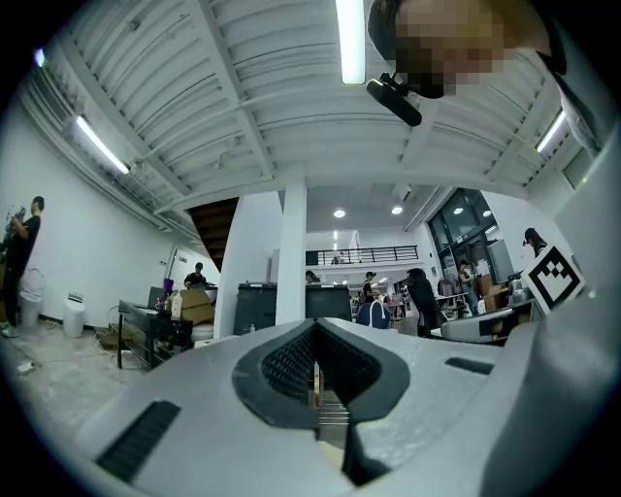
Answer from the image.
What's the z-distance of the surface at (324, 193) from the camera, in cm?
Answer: 538.8 cm.
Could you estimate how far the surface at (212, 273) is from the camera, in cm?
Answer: 444.7 cm.
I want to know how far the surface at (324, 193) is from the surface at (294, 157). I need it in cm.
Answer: 375.0 cm.
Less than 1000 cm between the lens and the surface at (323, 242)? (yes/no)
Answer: Yes.
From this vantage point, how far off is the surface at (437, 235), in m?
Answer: 5.645 m.
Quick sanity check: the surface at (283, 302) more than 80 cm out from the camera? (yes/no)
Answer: Yes.
